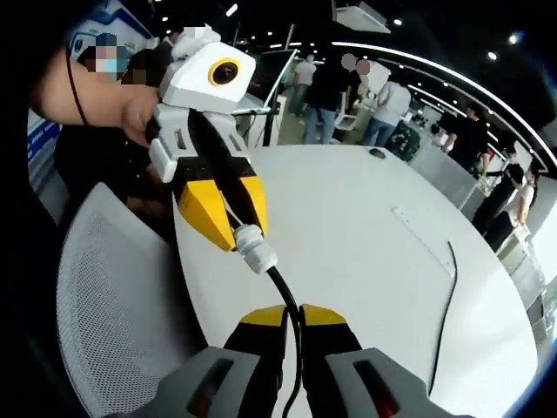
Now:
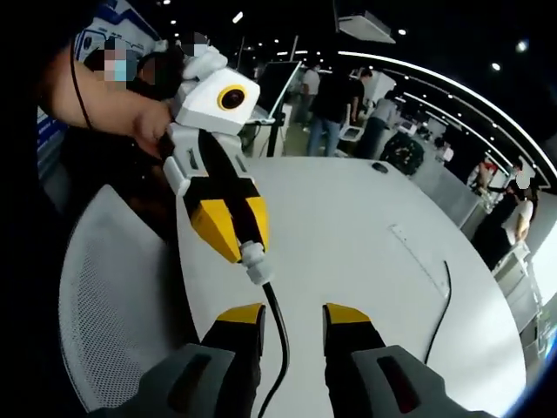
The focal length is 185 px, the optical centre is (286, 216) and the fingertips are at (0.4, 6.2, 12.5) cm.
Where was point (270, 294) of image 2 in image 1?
[278, 279]
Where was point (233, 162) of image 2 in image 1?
[226, 141]
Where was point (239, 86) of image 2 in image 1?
[232, 59]
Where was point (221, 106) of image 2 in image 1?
[212, 82]
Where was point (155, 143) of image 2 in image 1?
[142, 129]
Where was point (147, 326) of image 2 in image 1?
[151, 330]
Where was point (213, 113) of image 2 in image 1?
[204, 90]
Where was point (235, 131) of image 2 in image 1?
[228, 110]
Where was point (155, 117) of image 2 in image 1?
[143, 102]
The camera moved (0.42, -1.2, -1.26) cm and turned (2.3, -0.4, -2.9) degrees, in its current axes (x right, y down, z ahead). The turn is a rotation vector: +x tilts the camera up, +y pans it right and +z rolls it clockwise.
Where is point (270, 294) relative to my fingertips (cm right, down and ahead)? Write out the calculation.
Same point in image 1: (278, 279)
Lens distortion: small
With the camera's turn undone = (278, 279) rotated by (-2.3, 0.4, 2.9) degrees = (276, 287)
Disparity in y = 287 - 294 = -7 px, too small to triangulate
Estimated depth ≈ 13.4 cm
Right of the camera ≈ -1.2 cm
Down from the camera ≈ 6.1 cm
Offset = (right, down, depth) - fingertips = (-1.2, 6.1, 13.4) - (0.4, 6.2, 12.5) = (-1.6, -0.1, 0.9) cm
Is that point where the fingertips would close? maybe
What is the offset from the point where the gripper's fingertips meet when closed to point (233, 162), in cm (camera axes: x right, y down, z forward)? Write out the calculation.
Same point in image 1: (226, 141)
Lens distortion: too large to triangulate
Estimated depth ≈ 16.3 cm
Right of the camera ≈ -4.9 cm
Down from the camera ≈ -5.0 cm
Offset = (right, down, depth) - fingertips = (-4.9, -5.0, 16.3) - (0.4, 6.2, 12.5) = (-5.3, -11.2, 3.8) cm
Is that point where the fingertips would close? no
